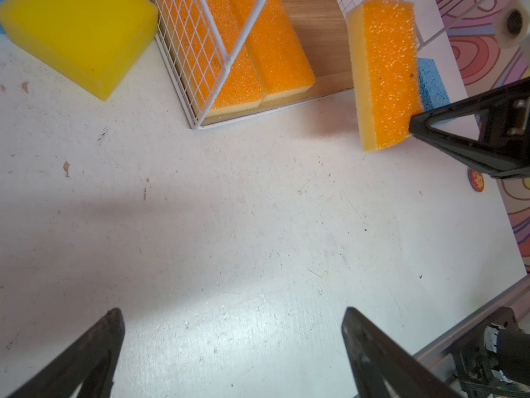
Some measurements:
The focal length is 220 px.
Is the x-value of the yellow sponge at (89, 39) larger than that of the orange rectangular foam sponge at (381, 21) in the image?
No.
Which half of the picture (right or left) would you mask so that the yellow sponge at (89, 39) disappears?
Left.
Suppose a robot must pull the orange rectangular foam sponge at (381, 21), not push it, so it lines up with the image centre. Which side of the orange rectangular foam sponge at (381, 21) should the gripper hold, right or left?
Left.
